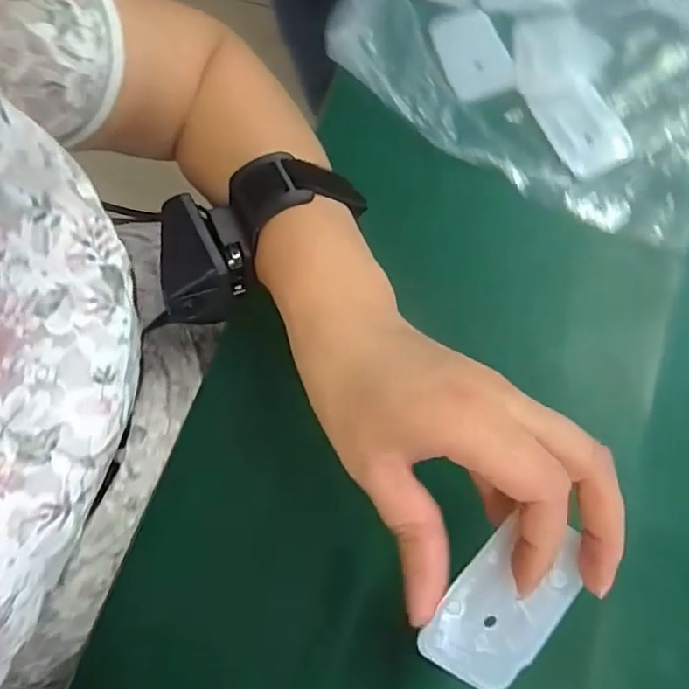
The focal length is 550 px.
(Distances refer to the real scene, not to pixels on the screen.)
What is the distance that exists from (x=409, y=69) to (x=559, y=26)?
0.108 m

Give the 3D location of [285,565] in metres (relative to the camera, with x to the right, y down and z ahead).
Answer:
(-0.031, 0.128, 0.358)

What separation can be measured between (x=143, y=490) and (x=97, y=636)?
74mm

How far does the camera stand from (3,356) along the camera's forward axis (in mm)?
210

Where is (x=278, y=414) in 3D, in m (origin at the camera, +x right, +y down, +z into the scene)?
(-0.040, 0.042, 0.387)

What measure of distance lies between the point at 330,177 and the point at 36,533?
18.7cm

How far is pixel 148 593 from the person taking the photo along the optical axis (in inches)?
13.67

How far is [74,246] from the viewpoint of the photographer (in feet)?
0.721

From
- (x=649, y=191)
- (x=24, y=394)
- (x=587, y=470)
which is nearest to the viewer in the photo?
(x=587, y=470)

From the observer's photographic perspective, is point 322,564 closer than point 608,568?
No

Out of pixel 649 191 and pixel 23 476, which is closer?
pixel 23 476

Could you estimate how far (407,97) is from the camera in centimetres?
33.3

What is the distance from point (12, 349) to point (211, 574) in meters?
0.197

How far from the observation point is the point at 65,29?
0.689ft

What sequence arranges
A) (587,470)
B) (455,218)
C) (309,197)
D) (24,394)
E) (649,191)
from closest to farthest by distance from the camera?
(587,470), (24,394), (309,197), (649,191), (455,218)

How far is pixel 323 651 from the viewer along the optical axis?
1.089ft

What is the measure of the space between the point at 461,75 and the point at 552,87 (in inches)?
2.39

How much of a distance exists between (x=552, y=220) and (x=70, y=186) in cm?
26.2

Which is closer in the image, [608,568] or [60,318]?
[608,568]

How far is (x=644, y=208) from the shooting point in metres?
0.303

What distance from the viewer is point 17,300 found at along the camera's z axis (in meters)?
0.210

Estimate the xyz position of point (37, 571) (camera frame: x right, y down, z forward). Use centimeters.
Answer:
(-11.4, 8.3, 23.9)

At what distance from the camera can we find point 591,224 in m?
0.315
